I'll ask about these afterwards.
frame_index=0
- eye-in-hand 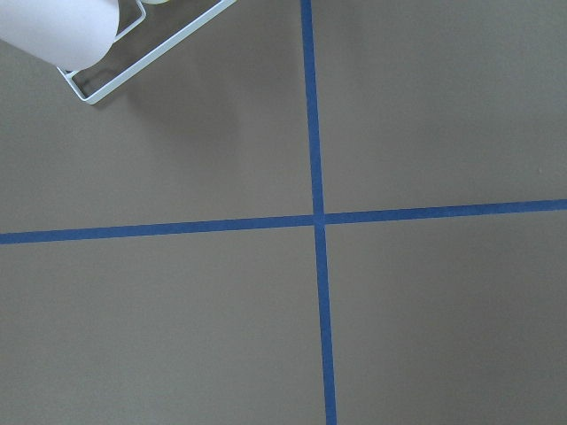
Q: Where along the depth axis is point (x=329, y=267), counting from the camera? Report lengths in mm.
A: 381 millimetres
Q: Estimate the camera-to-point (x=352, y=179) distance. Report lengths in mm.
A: 379 millimetres
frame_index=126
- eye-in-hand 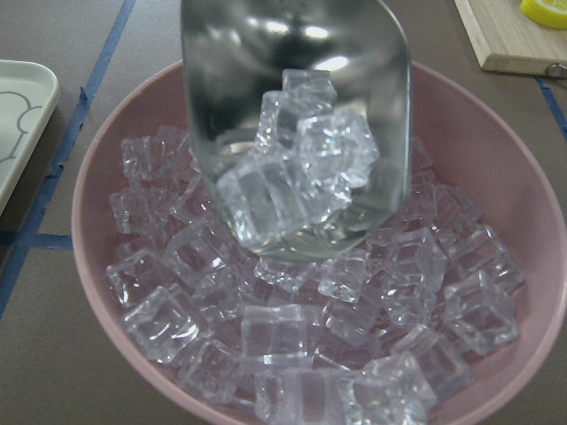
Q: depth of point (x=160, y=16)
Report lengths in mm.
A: 391 millimetres
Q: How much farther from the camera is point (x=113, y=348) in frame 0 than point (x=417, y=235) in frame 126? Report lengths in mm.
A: 175 millimetres
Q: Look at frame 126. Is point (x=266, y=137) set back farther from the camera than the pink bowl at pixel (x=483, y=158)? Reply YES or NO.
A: NO
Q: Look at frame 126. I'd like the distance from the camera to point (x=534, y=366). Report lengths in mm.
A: 141 millimetres
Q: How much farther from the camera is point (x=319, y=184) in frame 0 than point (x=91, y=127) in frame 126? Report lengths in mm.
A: 73 millimetres
